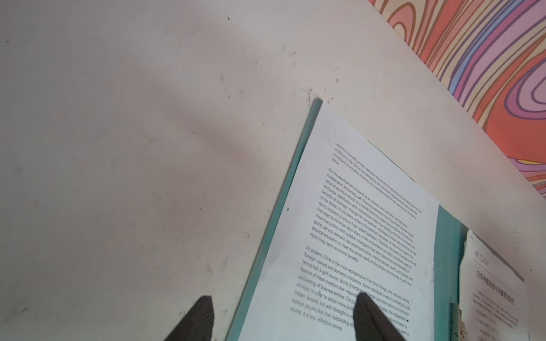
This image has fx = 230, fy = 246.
**Question:** How far does the camera sit from the point at (74, 202)? I need it in mm. Return JSON.
**Answer:** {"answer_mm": 125}

**Question:** Checking: how far is the point at (301, 73) from my camera right now? I need it in mm. Return JSON.
**Answer:** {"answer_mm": 230}

**Question:** Which of these is closer to the viewer: the point at (474, 65) or the point at (39, 145)? Return JSON.
**Answer:** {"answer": "point at (39, 145)"}

